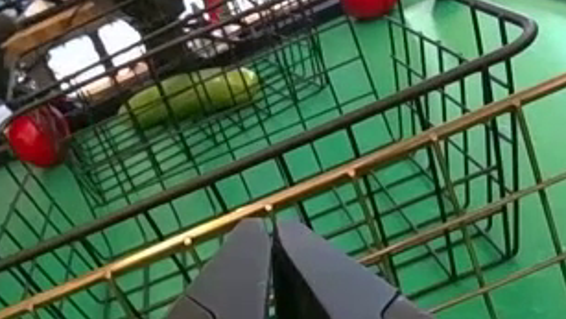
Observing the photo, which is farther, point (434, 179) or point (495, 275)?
point (434, 179)

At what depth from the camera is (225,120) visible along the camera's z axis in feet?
2.032

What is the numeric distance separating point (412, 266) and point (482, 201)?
2.43 inches

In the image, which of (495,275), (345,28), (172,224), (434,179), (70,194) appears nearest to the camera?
(495,275)

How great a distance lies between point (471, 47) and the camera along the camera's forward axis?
564 millimetres

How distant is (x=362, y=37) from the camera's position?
689 mm

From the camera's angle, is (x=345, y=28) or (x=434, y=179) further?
(x=345, y=28)

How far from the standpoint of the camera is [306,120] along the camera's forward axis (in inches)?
21.92

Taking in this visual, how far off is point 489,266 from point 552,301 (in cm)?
3.6

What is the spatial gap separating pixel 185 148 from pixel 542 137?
31.5 centimetres

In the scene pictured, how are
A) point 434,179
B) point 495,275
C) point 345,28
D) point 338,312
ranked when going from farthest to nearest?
point 345,28, point 434,179, point 495,275, point 338,312

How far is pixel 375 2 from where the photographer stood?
2.333 ft

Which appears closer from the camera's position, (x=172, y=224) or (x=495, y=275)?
(x=495, y=275)

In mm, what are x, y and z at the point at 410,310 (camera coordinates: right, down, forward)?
(15, 18, 73)

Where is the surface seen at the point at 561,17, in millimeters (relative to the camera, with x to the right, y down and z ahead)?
(246, -126, 555)

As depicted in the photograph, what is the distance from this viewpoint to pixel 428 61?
0.561 m

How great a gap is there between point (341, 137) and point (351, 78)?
0.435 ft

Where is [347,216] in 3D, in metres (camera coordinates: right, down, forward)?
(0.042, 0.038, 0.404)

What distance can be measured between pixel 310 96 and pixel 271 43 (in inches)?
7.39

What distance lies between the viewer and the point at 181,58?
71.3 cm

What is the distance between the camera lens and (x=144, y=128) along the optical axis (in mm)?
674

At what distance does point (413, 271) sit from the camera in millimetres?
329

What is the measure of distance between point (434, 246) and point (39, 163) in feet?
1.556
